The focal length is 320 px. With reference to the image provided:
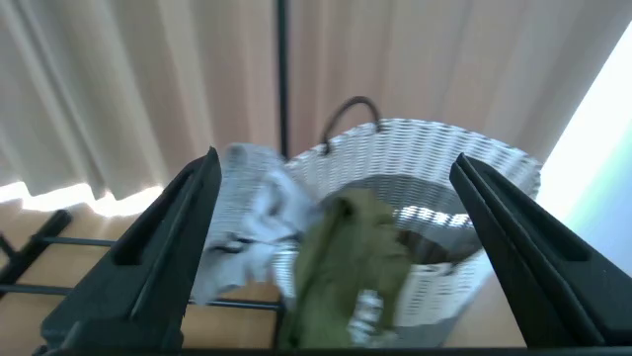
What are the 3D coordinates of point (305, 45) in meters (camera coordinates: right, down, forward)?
(-0.023, -0.321, 0.775)

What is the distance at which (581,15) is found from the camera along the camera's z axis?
66.5 centimetres

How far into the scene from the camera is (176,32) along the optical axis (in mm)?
734

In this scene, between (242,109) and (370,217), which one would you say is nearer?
(370,217)

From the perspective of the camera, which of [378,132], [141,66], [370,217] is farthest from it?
[141,66]

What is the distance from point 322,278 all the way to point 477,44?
704 millimetres

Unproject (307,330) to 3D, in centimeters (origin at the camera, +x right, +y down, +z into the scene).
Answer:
(-0.9, 18.3, 38.6)

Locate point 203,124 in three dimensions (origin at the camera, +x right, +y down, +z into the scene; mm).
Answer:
(-309, -152, 889)

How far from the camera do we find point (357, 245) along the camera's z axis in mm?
381

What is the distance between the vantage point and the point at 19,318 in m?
0.709

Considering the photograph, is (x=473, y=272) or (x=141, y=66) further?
(x=141, y=66)

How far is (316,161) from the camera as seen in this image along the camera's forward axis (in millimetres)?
550

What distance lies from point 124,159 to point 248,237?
71.6cm

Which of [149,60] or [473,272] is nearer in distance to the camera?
[473,272]

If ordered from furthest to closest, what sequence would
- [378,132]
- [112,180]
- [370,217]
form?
[112,180] > [378,132] > [370,217]

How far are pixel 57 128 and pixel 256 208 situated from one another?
2.618ft

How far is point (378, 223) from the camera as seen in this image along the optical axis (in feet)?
1.287

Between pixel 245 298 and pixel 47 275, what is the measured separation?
501mm

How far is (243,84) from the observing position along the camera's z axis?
0.821 m

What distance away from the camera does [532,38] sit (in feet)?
2.362

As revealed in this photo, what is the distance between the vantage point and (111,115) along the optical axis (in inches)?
33.15

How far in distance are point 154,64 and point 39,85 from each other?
303 millimetres

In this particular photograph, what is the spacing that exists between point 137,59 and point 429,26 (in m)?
0.702
